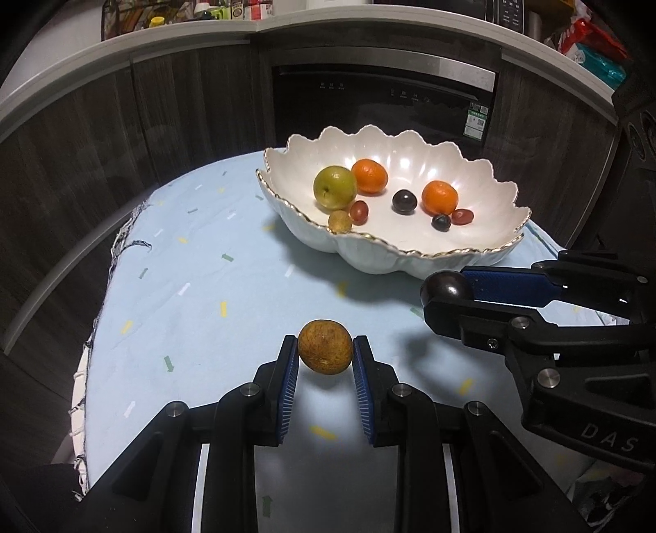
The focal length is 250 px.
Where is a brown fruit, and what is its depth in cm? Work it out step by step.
Position in the image: (324, 341)
Edges: (297, 347), (352, 347)
Size in the image = 352 - 297 = 55 px
Actual size ~ 2.5 cm
Depth = focal length * actual size / size in the image = 250 * 2.5 / 55 = 11.4 cm
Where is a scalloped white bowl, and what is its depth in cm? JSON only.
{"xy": [488, 197], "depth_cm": 24.6}
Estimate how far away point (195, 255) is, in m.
0.229
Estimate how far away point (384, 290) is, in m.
0.202
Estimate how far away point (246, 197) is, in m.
0.302
